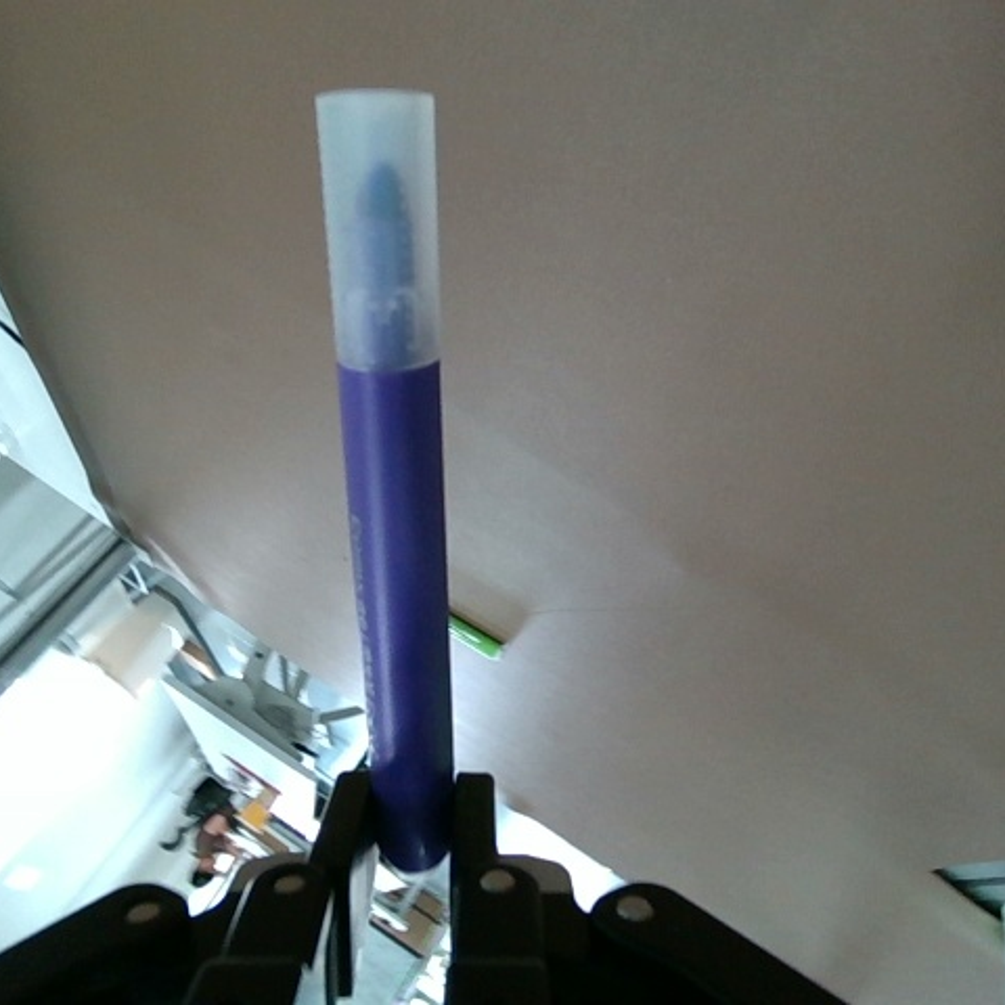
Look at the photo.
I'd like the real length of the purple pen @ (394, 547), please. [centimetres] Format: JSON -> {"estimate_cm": 12.8}
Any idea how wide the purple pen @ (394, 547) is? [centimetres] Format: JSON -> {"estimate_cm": 1.5}
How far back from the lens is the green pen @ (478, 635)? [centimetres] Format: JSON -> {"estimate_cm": 71.4}
